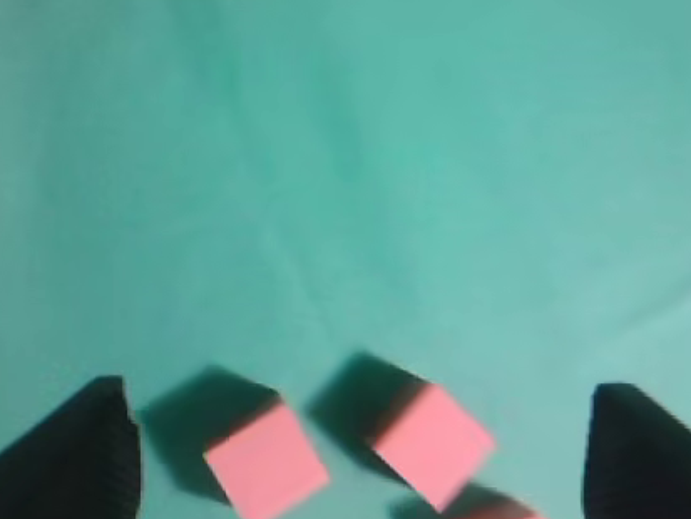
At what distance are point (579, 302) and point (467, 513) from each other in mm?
89

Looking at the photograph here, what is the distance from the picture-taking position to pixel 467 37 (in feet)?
1.03

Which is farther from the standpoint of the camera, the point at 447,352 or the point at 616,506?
the point at 447,352

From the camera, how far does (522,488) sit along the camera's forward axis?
311 millimetres

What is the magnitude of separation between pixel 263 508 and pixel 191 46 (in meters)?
0.16

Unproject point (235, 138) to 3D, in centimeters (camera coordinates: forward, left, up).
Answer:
(30.0, 4.1, 4.5)

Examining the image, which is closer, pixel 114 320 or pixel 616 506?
pixel 616 506

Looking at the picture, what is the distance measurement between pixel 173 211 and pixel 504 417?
14.4cm

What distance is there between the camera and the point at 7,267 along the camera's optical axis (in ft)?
0.94

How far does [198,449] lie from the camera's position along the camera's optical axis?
294 millimetres

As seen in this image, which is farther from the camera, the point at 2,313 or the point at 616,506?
the point at 2,313

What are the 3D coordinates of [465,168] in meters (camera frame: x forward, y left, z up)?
(0.313, -0.046, 0.035)

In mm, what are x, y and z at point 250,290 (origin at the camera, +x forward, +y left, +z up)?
(298, 34, -11)

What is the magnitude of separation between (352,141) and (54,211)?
109 millimetres

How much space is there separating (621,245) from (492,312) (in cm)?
6.0

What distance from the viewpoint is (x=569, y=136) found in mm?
320

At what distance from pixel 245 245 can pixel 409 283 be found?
62 millimetres

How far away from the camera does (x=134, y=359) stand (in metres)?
0.29

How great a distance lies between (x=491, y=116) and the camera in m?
0.32

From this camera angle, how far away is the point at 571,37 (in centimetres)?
32.2

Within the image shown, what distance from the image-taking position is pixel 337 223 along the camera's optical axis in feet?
1.00
